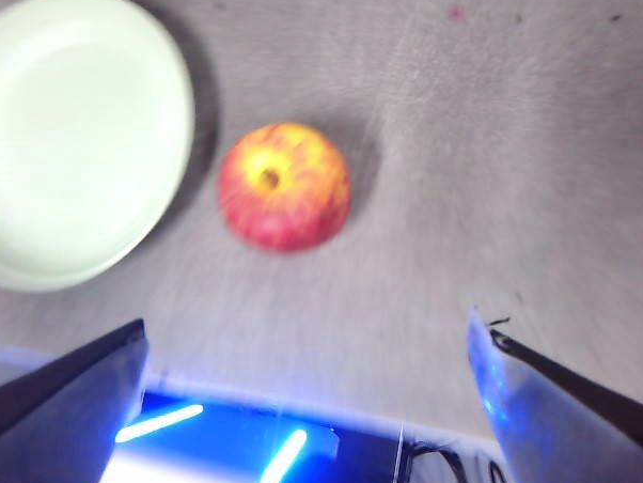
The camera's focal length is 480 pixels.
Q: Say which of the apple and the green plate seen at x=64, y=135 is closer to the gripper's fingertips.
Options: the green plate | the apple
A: the apple
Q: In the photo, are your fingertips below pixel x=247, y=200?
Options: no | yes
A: yes
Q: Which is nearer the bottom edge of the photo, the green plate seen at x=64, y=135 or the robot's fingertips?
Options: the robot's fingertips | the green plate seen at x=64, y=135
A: the robot's fingertips
